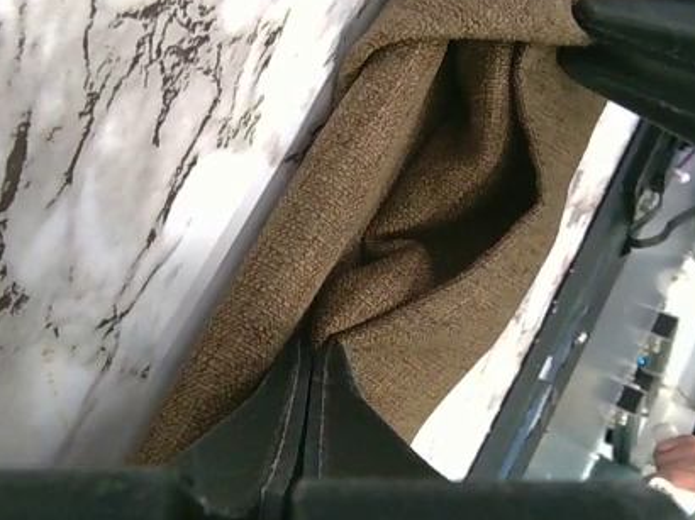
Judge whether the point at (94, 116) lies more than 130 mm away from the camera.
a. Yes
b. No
b
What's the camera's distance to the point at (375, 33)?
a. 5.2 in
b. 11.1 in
a
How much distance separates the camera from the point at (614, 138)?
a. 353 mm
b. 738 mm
a
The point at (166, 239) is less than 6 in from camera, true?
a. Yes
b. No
a
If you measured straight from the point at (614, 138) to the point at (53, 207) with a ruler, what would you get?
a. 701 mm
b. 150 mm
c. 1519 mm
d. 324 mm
d
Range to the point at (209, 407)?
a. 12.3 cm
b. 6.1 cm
a
